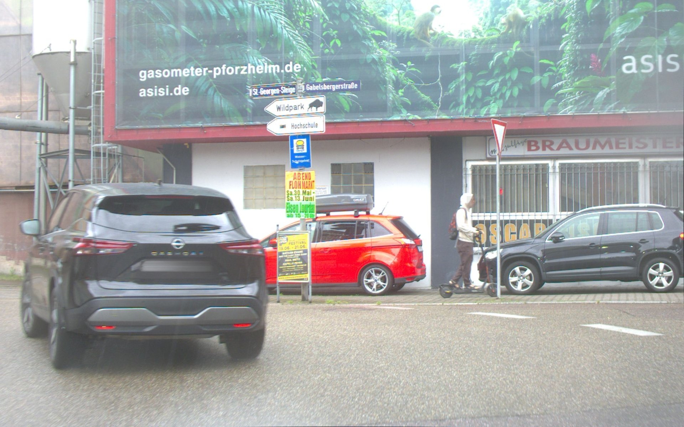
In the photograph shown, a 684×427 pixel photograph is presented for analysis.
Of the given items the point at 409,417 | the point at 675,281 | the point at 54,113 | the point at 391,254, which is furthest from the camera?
the point at 54,113

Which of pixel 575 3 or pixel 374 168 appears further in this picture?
pixel 374 168

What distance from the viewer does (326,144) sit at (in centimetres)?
2709

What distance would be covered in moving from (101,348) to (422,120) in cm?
1617

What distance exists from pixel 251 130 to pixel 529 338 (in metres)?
14.6

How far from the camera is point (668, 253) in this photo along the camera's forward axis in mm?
22710

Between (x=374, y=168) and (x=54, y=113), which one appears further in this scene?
(x=54, y=113)

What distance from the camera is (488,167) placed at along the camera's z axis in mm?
26161

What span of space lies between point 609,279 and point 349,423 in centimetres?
1583

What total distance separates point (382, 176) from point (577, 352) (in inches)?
623

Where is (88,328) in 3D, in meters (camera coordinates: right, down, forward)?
(-1.97, 0.94, 9.58)

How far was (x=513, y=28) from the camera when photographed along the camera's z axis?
25119 millimetres

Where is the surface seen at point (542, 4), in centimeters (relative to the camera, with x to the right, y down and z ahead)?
(415, -417, 2498)

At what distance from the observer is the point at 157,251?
965 centimetres

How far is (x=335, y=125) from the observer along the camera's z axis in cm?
2215

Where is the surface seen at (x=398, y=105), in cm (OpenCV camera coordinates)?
(124, -217, 2563)

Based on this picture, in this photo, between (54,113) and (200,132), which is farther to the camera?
(54,113)

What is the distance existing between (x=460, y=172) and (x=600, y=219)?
398 centimetres

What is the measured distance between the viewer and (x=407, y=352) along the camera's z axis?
11.5 m

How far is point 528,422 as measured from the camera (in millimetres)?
7967

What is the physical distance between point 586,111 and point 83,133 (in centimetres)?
1444

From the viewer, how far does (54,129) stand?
110ft

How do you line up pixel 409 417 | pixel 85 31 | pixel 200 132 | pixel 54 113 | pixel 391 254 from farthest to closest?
pixel 54 113
pixel 85 31
pixel 200 132
pixel 391 254
pixel 409 417
